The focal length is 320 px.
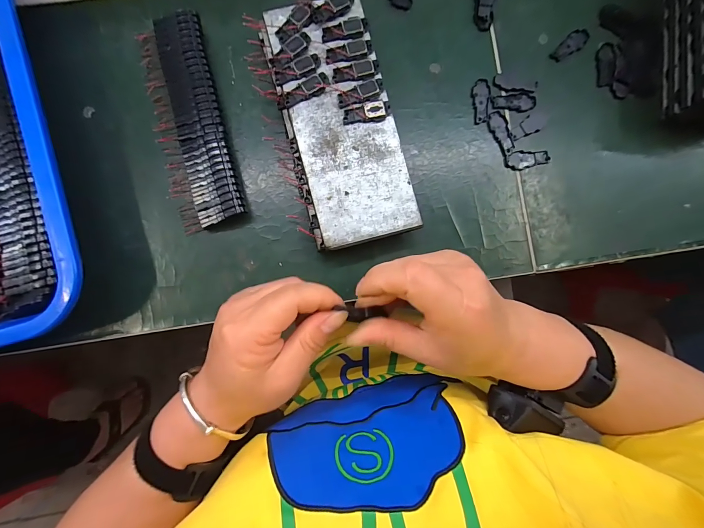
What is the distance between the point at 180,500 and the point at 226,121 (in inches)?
11.62

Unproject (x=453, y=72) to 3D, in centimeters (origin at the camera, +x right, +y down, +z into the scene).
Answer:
(9.1, -17.2, 28.7)

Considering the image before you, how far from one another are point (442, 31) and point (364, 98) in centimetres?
11.5

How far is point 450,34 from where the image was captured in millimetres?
290

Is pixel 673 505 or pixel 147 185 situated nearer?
pixel 673 505

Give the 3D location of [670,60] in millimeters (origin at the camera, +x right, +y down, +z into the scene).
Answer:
(285, -183, 286)

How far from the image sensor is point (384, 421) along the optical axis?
22.4 centimetres

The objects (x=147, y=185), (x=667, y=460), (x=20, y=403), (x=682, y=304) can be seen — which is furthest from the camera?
(x=20, y=403)

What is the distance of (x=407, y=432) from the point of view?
215mm

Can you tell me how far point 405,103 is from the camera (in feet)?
0.94

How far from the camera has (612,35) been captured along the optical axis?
297 mm

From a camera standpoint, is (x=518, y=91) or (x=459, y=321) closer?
(x=459, y=321)

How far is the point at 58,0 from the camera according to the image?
277mm

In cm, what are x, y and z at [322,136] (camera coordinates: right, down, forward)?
(-2.3, -10.0, 25.2)

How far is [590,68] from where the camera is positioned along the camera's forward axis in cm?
29.5

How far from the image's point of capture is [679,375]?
248mm

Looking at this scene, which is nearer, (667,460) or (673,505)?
(673,505)

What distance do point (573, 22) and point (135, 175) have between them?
419 mm

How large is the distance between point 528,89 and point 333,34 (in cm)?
17.8

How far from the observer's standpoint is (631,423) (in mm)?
252

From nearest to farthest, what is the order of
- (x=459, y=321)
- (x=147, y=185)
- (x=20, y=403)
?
(x=459, y=321) → (x=147, y=185) → (x=20, y=403)

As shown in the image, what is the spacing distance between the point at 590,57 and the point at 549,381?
295 millimetres

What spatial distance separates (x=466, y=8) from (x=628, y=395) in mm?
361
